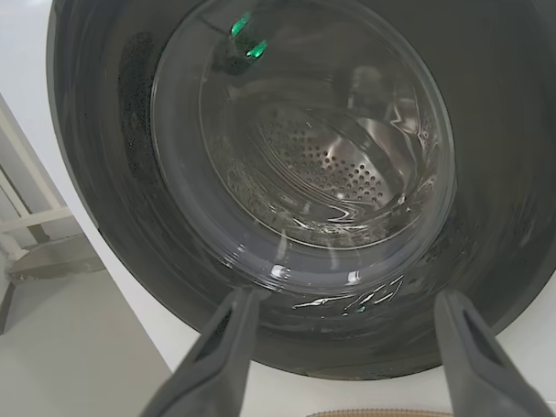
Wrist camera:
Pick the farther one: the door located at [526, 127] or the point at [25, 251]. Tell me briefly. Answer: The point at [25, 251], I'd say.
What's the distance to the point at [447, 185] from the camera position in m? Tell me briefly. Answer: Looks like 0.378m.
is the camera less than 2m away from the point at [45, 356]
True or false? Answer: true
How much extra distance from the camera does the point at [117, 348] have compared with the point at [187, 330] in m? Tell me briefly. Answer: About 0.569m further away.
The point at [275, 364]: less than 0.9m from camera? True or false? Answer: true
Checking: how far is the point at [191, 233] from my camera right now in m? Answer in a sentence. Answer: It's 0.501m away.
